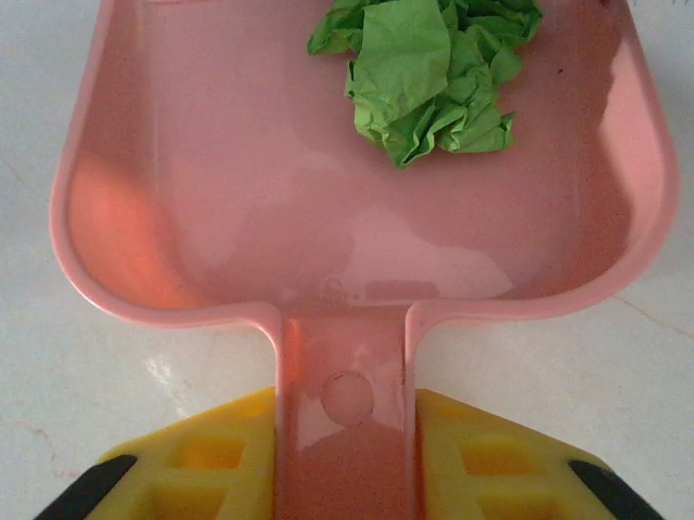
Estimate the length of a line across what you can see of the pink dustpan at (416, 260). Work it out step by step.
Real size: about 12.2 cm
Edges: (60, 260), (651, 260)
Apparent size = 651 - 60 = 591 px
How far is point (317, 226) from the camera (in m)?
0.119
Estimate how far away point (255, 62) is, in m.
0.131
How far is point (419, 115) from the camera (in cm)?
11.0
